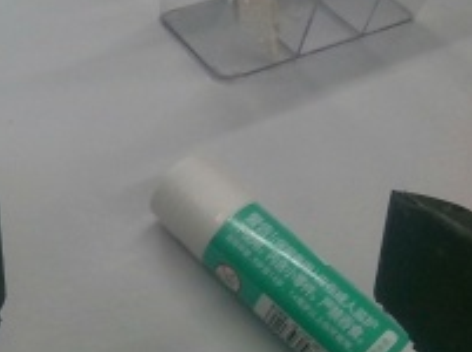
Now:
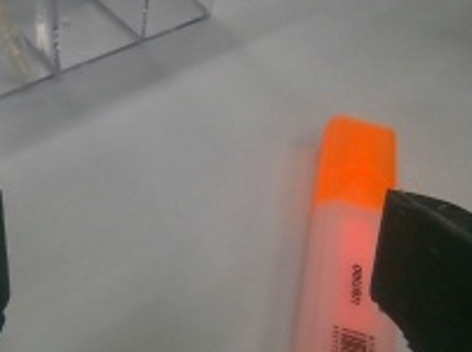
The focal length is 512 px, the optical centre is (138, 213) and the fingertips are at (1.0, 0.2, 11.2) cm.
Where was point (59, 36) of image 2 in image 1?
[295, 27]
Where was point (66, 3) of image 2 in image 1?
[294, 1]
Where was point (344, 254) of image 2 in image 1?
out of view
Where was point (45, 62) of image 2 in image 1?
[287, 47]
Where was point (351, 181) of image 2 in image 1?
out of view
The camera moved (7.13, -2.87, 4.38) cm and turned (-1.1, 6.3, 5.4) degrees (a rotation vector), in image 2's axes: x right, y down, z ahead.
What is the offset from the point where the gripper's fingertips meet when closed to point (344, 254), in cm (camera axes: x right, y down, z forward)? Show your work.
In image 1: out of view, so can't triangulate
Depth by eye ≈ 14.3 cm
Right of the camera = (x − centre x) × depth ÷ focal length = (344 − 138) × 14.3 ÷ 512 = 5.8 cm
Down from the camera = (y − centre y) × depth ÷ focal length = (254 − 213) × 14.3 ÷ 512 = 1.1 cm
Offset = (right, down, depth) − fingertips = (5.8, 1.1, 14.3) − (1.0, 0.2, 11.2) = (4.8, 0.9, 3.1) cm
Between the fingers? no
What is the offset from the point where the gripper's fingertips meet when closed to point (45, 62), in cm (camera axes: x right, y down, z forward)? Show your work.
In image 1: (287, 47)
Lens distortion: small
With the camera's turn undone = (287, 47) rotated by (1.1, -6.3, -5.4) degrees = (212, 30)
Disparity in x = 212 − 45 = 167 px
Pixels from centre = 212 − 138 = 74 px
Depth = (focal length × move right − pixels from centre × move ahead) ÷ disparity = (512 × 7.13 − 74 × 4.38) ÷ 167 = (3650.56 − 324.12) ÷ 167 = 3326.44 ÷ 167 = 19.9 cm
Right of the camera = (x − centre x) × depth ÷ focal length = (45 − 138) × 19.9 ÷ 512 = -3.6 cm
Down from the camera = (y − centre y) × depth ÷ focal length = (62 − 213) × 19.9 ÷ 512 = -5.9 cm
Offset = (right, down, depth) − fingertips = (-3.6, -5.9, 19.9) − (1.0, 0.2, 11.2) = (-4.6, -6.1, 8.7) cm
Between the fingers? no
